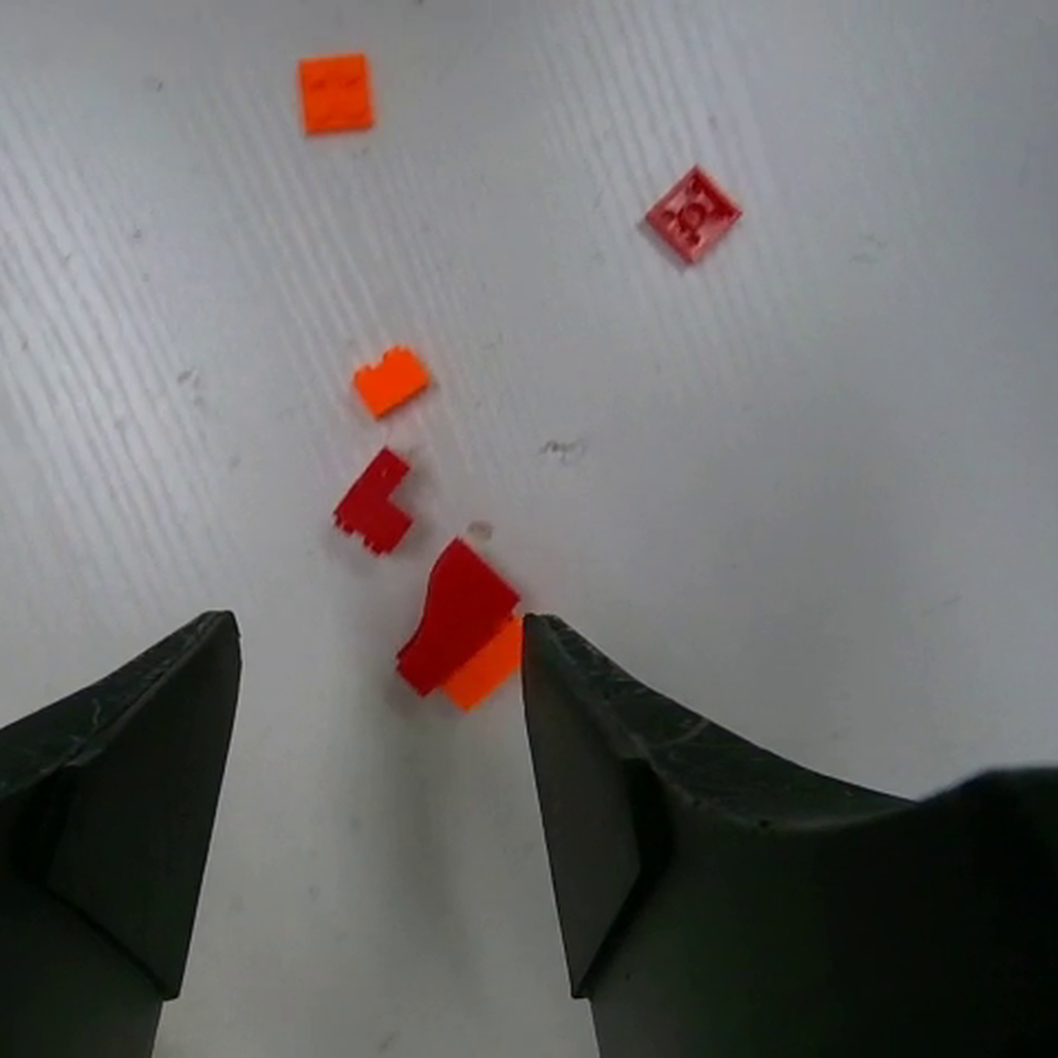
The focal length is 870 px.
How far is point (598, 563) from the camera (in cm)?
20.7
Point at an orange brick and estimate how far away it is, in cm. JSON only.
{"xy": [336, 89], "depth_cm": 19.8}
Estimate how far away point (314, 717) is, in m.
0.21
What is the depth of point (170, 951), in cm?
11.3
